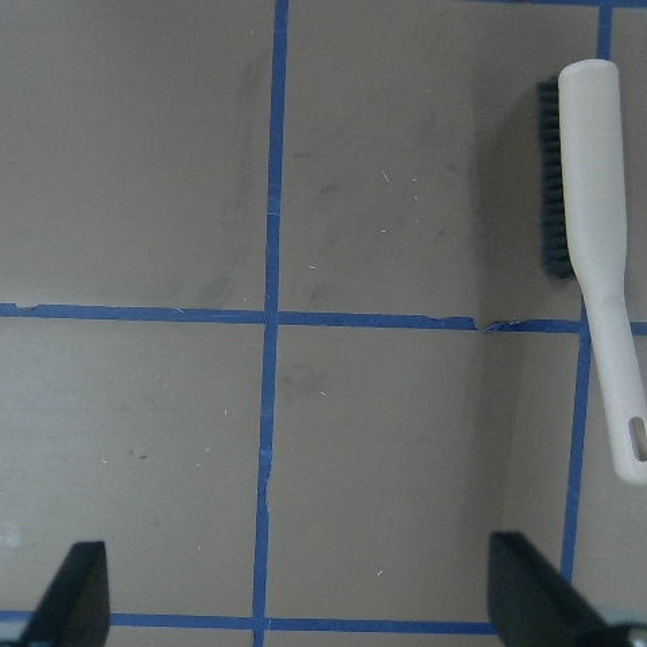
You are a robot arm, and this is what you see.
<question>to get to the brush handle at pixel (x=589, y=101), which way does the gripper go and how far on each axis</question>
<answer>8 inches right, 7 inches up and 10 inches forward</answer>
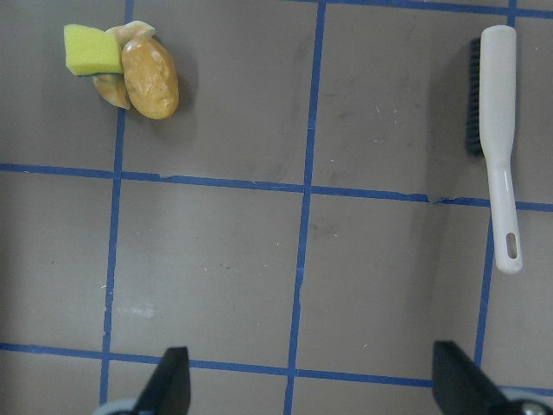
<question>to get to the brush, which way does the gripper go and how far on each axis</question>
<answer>9 inches right, 5 inches up and 12 inches forward</answer>
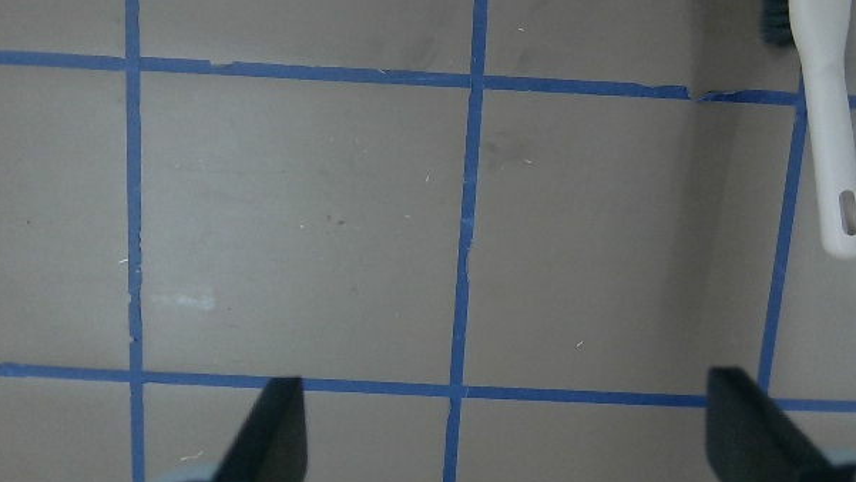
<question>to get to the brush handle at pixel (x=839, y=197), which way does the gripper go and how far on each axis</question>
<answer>9 inches right, 0 inches up and 10 inches forward</answer>
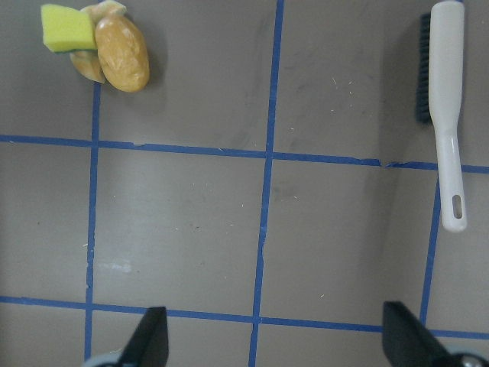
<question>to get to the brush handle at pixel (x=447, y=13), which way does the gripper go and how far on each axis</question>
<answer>9 inches right, 9 inches up and 11 inches forward</answer>
